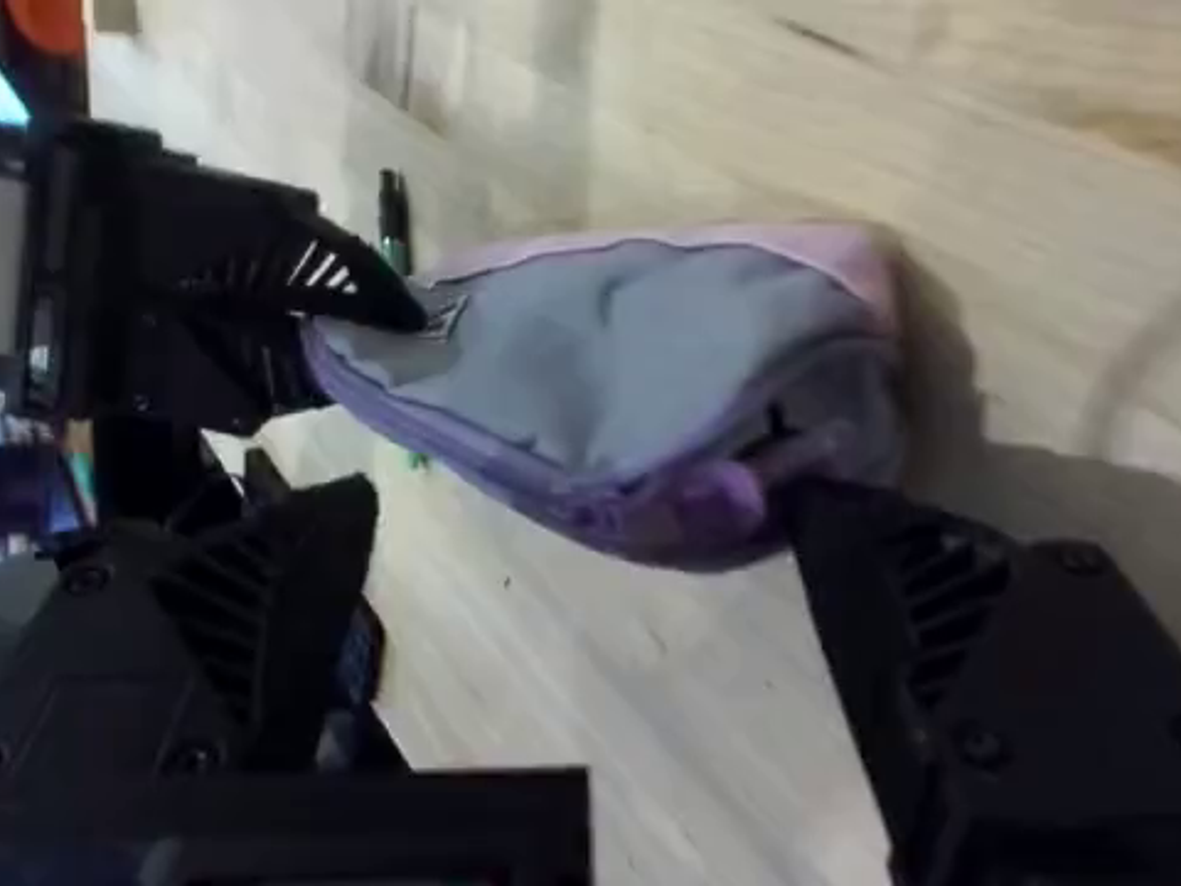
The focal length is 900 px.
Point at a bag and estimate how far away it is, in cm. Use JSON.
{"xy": [645, 372], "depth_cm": 21.6}
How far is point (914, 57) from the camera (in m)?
0.221
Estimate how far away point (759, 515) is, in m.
0.192
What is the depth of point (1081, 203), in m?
0.198
